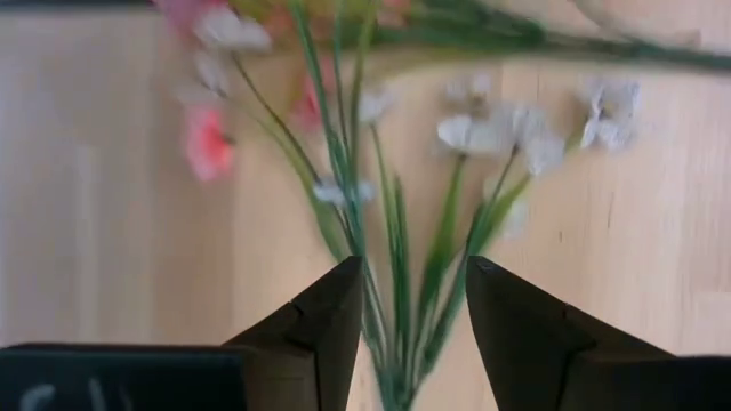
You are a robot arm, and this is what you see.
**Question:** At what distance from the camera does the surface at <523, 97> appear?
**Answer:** about 7 inches

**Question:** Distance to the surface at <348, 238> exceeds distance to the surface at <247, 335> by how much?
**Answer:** about 5 inches

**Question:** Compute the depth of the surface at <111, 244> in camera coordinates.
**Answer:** about 8 inches

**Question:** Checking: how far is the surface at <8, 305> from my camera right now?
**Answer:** about 8 inches

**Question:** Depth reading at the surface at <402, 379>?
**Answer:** about 8 inches

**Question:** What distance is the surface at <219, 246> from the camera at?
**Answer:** about 8 inches

